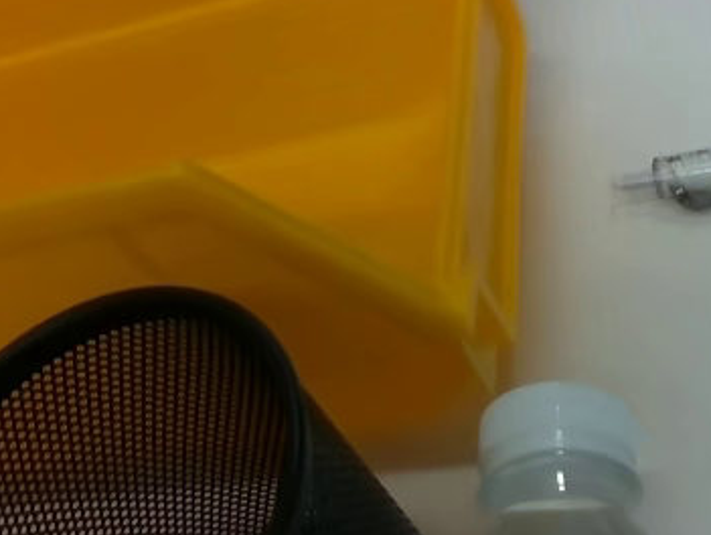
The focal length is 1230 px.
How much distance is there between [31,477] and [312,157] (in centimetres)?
16.9

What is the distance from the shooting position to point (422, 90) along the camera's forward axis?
1.213 ft

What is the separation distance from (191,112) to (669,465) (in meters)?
0.187

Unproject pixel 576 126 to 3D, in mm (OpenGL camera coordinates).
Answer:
(64, 41, -360)

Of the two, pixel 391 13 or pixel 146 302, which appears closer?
pixel 146 302

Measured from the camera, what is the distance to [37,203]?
0.769 ft

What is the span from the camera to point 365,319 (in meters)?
0.253

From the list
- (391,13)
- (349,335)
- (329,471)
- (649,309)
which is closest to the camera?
(329,471)

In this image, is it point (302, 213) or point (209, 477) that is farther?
point (302, 213)

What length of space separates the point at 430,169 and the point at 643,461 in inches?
4.68

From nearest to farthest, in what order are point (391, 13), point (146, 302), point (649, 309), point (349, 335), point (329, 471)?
1. point (329, 471)
2. point (146, 302)
3. point (349, 335)
4. point (649, 309)
5. point (391, 13)

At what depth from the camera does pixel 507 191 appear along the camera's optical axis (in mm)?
311

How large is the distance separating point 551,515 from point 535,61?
18.8cm

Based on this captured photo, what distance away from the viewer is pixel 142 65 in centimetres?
37.6

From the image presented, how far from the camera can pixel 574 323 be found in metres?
0.318

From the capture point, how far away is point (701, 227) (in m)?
0.320

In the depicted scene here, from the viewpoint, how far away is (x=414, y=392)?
28.0 cm

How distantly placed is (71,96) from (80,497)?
17.1 centimetres

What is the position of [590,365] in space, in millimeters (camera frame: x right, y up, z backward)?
(59, -25, -308)

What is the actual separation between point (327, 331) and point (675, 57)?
0.159 m

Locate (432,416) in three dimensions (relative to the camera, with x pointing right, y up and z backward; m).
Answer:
(0.018, -0.035, -0.291)

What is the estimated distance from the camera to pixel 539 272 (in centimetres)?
33.2

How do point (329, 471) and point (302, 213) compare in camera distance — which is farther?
point (302, 213)
